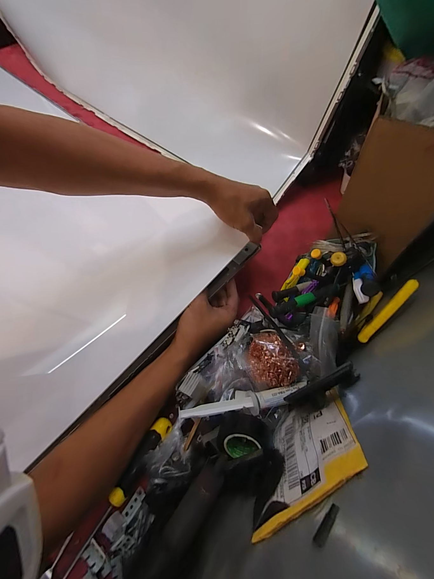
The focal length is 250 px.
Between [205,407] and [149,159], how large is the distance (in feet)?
0.94

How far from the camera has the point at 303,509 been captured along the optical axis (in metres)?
0.18

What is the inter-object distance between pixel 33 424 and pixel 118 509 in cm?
15.2

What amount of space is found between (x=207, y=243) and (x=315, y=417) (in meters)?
0.28

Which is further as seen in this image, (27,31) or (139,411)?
(27,31)

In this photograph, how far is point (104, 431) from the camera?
0.29m

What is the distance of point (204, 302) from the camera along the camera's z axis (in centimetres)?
35.8

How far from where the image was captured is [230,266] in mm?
415

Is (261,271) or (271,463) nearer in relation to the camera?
(271,463)

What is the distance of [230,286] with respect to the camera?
0.40m

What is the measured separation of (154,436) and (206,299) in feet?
0.63

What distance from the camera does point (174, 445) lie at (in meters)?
0.31

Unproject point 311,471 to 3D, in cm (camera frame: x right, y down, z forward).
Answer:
(7.5, 14.5, 19.5)

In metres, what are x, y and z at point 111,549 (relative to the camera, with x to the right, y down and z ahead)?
(-0.120, 0.295, 0.279)

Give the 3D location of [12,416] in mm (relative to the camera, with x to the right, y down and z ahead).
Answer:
(-276, 172, 333)

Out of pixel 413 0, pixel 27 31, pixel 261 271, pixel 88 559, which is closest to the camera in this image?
pixel 413 0

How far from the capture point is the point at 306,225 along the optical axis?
49.8 centimetres

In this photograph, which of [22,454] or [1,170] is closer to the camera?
[1,170]

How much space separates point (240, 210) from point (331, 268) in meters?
0.15

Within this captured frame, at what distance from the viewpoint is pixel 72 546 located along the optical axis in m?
0.29

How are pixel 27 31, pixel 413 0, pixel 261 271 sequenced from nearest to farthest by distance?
pixel 413 0 → pixel 261 271 → pixel 27 31

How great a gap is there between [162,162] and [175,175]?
21 millimetres

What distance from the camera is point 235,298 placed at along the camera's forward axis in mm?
382
